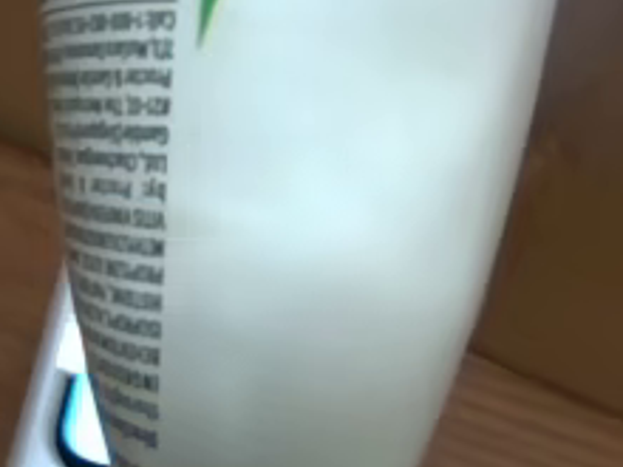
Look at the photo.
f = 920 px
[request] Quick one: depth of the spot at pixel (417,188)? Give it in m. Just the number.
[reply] 0.064
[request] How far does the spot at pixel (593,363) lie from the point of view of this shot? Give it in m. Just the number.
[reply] 0.398
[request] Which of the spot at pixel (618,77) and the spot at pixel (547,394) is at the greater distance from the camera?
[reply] spot at pixel (547,394)
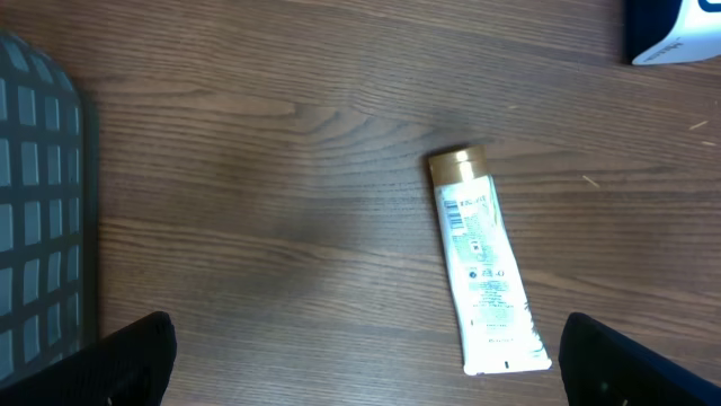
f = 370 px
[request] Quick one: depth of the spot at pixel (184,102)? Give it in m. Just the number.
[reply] 0.318
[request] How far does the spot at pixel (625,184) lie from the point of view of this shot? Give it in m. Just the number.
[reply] 0.357
